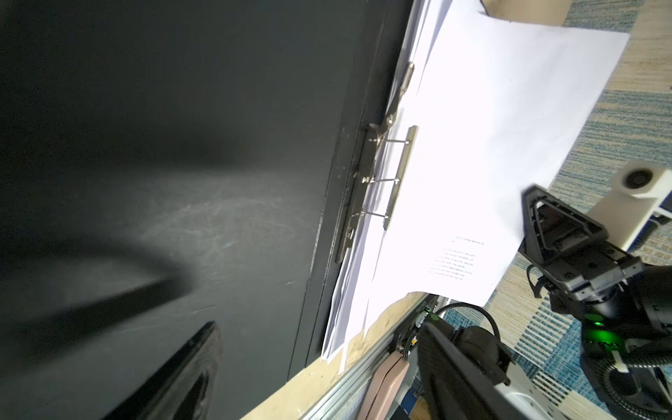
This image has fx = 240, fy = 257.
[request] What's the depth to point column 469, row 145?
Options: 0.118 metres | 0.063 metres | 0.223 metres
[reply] 0.223 metres
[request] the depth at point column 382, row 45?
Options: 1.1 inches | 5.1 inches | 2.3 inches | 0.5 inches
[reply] 5.1 inches
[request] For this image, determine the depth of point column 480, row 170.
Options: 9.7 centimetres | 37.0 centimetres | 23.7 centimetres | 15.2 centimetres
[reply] 23.7 centimetres
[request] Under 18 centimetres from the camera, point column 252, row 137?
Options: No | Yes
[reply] Yes
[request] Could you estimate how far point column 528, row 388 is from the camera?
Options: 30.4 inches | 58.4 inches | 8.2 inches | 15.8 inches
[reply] 15.8 inches
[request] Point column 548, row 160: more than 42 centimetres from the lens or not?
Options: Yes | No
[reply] No
